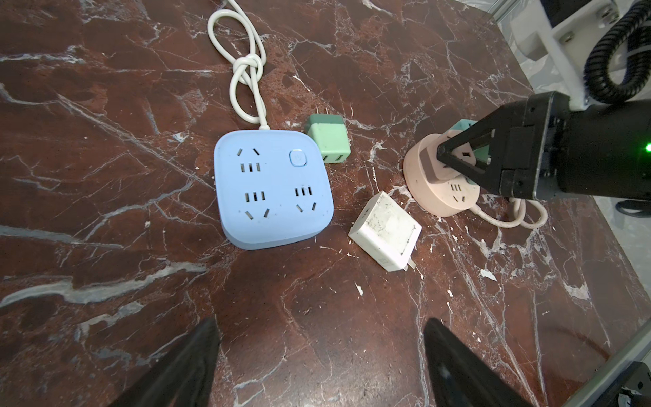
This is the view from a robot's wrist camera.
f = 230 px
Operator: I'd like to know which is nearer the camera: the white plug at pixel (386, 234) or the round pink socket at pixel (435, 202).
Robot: The white plug
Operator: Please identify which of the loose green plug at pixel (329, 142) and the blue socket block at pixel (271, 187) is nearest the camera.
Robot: The blue socket block
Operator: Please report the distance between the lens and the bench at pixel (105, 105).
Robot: Around 19.9 centimeters
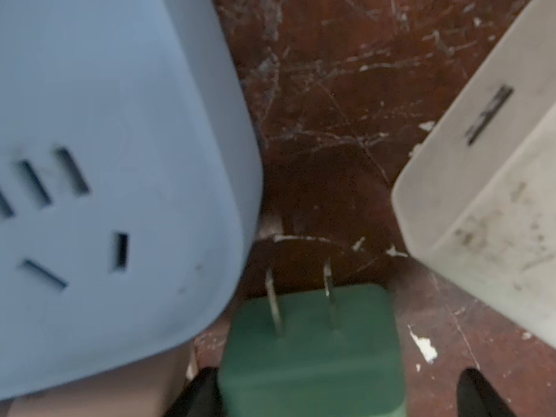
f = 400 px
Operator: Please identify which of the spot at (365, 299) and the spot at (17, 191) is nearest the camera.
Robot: The spot at (17, 191)
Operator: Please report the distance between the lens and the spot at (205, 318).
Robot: Around 7.9 centimeters
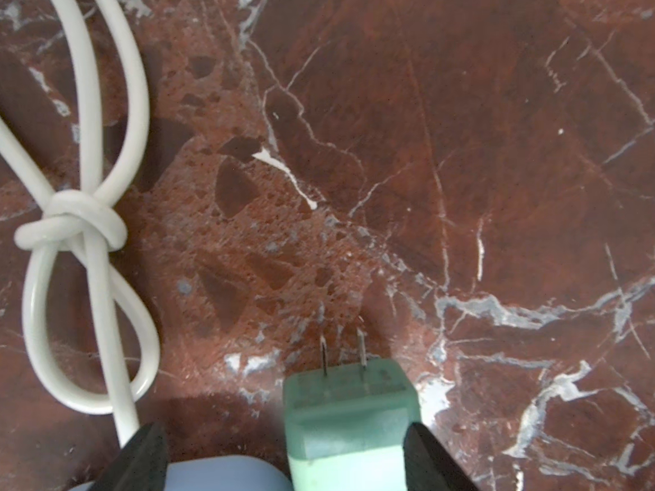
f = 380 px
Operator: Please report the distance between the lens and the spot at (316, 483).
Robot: Around 11.4 centimeters
